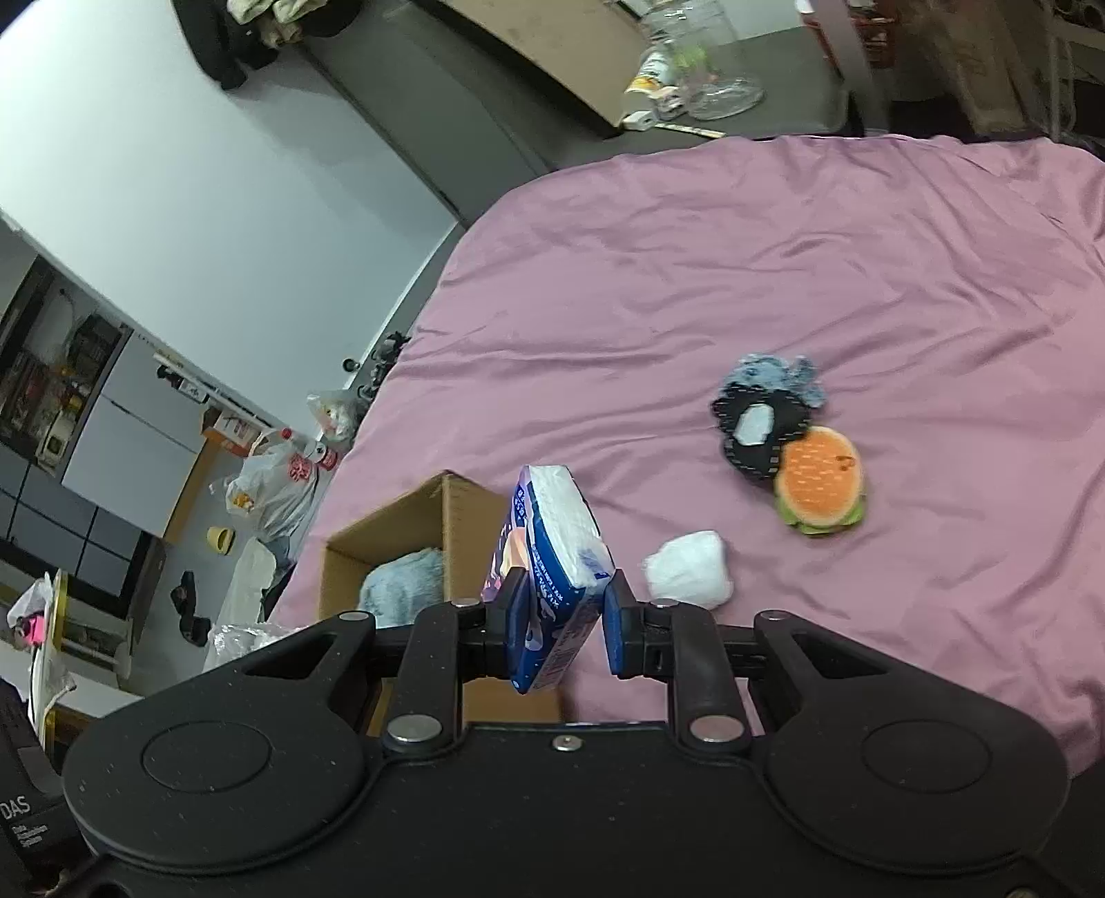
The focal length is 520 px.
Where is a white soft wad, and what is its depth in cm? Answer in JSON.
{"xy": [691, 570], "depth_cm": 27.0}
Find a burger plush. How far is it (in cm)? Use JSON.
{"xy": [819, 481], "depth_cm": 25.1}
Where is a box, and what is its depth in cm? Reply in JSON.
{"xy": [408, 519], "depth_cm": 35.1}
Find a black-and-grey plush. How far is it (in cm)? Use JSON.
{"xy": [760, 415], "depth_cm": 28.2}
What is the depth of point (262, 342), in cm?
125.1
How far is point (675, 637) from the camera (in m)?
0.085
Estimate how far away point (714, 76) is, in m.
0.533
